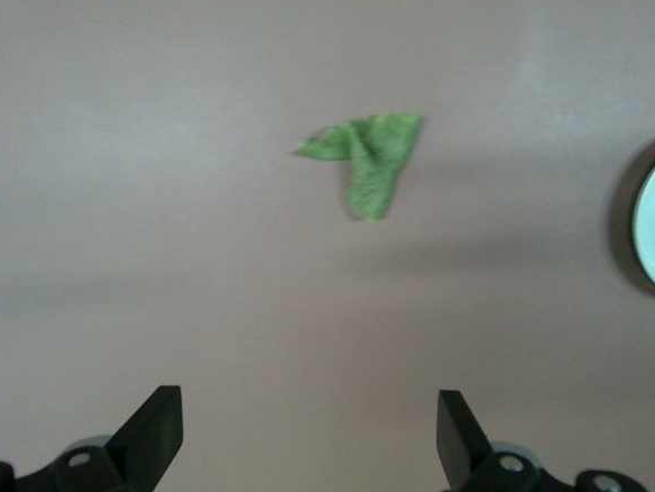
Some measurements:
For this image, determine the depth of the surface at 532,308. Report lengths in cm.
48.7 cm.
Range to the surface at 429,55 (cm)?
43.5 cm.
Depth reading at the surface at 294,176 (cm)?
46.0 cm.
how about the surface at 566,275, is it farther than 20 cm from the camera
Yes.
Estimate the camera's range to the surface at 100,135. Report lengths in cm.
45.2 cm.
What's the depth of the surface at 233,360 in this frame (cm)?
50.1 cm.
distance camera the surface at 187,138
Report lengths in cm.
45.2 cm.
